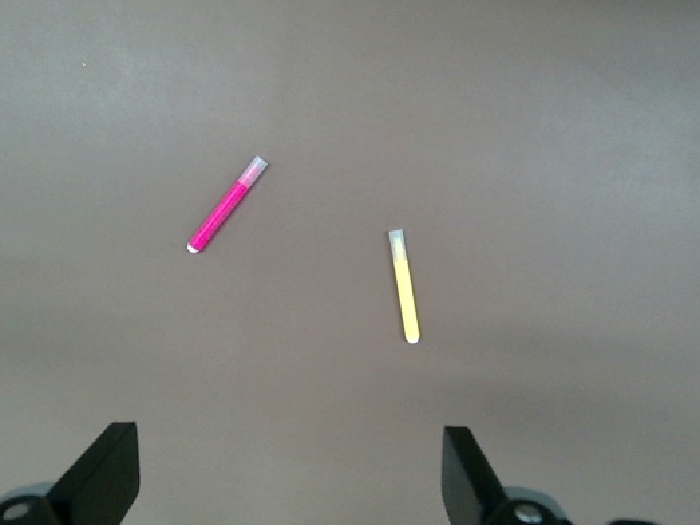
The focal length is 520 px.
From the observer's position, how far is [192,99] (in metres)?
0.56

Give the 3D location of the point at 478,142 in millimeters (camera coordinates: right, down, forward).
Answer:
(142, -133, 577)

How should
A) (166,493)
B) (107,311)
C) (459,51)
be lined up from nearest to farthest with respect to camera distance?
(459,51), (107,311), (166,493)

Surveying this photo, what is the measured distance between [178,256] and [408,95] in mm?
317

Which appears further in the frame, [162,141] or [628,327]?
[628,327]

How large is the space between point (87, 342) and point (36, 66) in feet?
1.05

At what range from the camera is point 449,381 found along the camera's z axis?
2.038 feet

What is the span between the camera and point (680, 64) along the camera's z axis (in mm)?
568

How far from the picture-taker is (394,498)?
64.5 cm

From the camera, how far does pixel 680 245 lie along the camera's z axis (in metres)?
0.60

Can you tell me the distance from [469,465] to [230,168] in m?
0.50

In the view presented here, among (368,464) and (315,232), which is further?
(368,464)

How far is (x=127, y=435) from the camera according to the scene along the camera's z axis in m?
0.14

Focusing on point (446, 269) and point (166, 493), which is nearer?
point (446, 269)

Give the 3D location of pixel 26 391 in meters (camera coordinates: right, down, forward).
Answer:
(-0.394, 0.157, 0.614)

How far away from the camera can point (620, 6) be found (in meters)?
0.56

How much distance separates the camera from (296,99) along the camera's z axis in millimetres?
566

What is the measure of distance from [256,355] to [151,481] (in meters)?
0.21

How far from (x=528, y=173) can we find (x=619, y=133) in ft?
0.36

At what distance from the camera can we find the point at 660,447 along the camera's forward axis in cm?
63.9

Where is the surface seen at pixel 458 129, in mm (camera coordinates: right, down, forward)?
(120, -148, 575)

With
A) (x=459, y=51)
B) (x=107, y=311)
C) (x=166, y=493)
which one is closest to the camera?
(x=459, y=51)

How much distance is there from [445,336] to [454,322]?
21 millimetres
